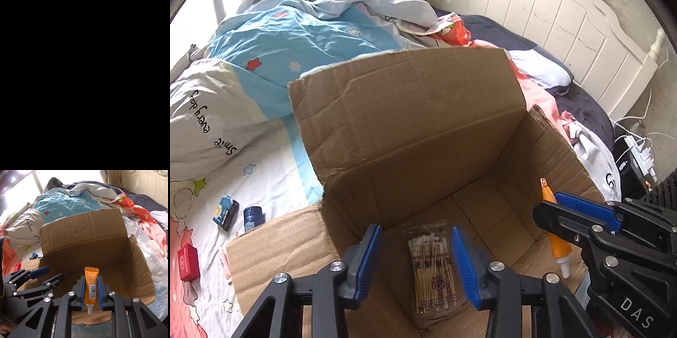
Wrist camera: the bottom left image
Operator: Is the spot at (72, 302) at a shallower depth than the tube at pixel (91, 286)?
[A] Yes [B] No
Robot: A
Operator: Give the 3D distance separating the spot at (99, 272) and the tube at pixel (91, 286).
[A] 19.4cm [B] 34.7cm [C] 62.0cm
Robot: A
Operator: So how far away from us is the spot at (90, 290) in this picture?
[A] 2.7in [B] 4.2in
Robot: B
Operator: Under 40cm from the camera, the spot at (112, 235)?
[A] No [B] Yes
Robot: B
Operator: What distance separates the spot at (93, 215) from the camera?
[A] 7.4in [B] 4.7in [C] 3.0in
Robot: A
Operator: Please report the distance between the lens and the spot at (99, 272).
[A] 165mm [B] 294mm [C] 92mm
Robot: B
